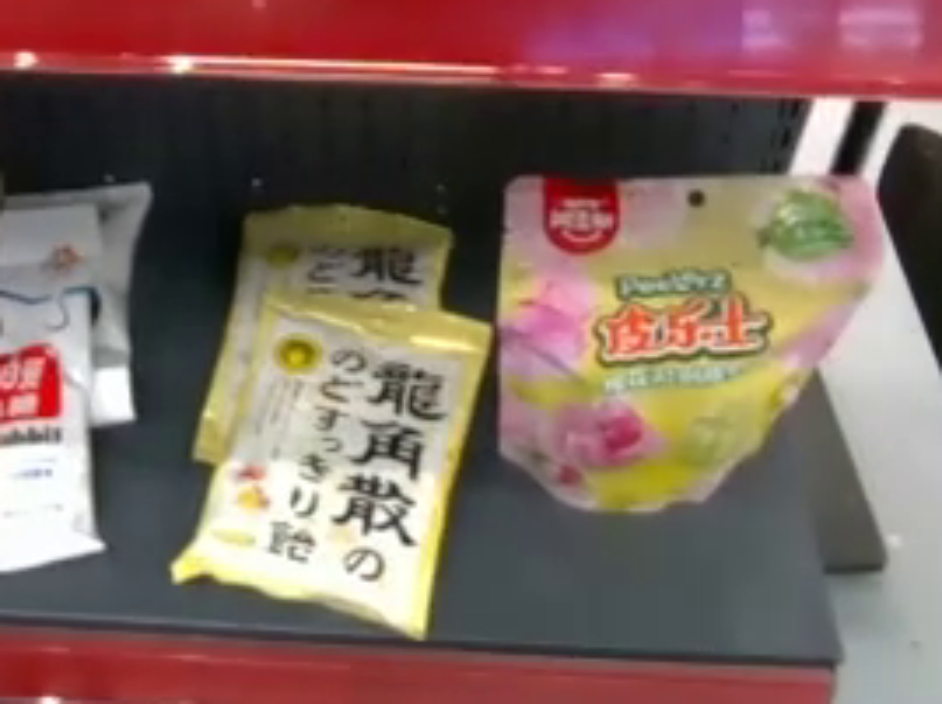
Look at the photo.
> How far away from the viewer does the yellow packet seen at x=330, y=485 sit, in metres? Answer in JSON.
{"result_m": 0.62}
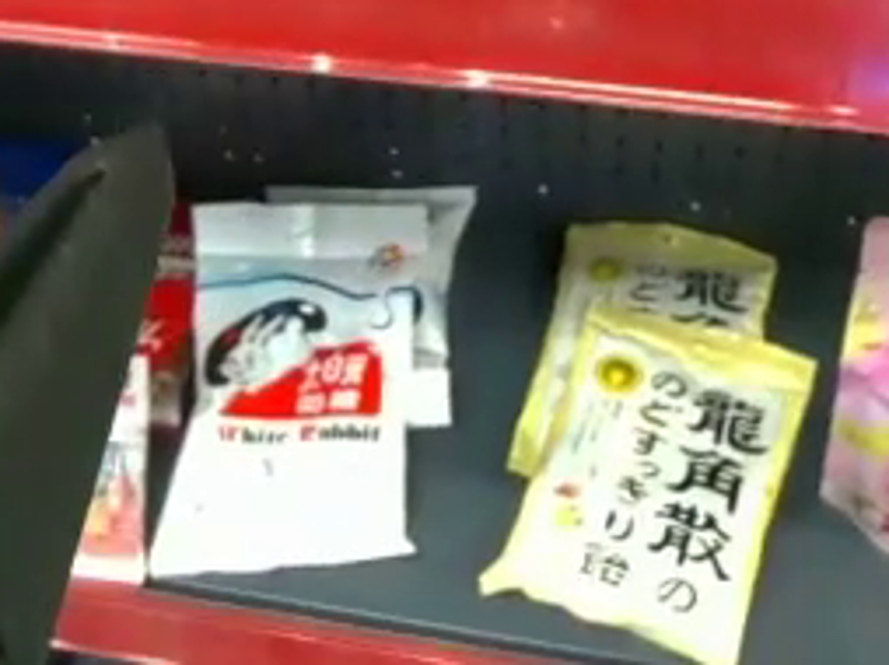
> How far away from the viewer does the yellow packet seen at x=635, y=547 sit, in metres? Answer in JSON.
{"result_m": 0.59}
